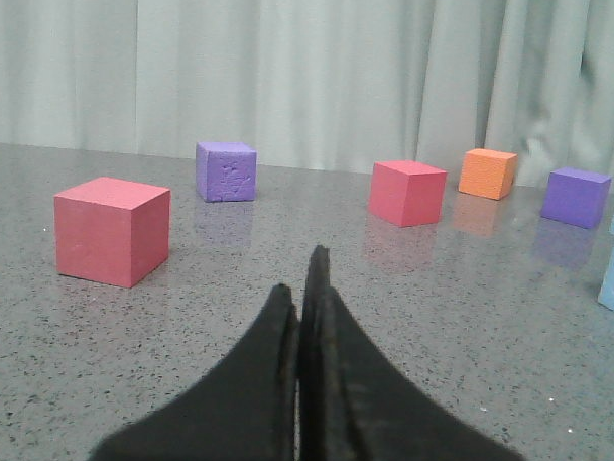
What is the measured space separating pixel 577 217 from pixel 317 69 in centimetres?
41.5

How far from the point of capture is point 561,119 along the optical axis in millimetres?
781

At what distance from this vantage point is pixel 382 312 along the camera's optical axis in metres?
0.36

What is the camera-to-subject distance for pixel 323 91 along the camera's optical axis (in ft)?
2.48

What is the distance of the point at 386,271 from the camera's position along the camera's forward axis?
0.43 metres

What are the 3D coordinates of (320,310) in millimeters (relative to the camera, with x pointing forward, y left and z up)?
(105, -3, -17)

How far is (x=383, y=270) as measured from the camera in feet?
1.42

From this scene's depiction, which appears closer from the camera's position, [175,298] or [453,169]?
[175,298]

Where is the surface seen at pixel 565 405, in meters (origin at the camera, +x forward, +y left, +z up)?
(0.282, -0.144, -0.097)

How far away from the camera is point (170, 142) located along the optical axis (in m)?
0.77

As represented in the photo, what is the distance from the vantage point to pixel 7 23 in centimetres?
70.7

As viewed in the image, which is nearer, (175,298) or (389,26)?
(175,298)

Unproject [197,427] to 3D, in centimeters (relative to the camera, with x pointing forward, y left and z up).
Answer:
(6.2, 1.3, -2.4)

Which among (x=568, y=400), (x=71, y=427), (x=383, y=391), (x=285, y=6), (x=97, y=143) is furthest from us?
(x=97, y=143)

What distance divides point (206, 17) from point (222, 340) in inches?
22.09

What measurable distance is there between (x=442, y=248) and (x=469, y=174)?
0.26m

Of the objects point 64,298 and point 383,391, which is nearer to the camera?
point 383,391

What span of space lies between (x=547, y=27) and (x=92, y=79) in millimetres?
697

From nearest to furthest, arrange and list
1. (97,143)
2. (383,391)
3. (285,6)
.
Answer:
(383,391) → (285,6) → (97,143)

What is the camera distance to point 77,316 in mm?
321

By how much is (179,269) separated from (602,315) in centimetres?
33.4

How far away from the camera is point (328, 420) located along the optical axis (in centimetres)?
7.5

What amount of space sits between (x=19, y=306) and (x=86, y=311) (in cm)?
4.2
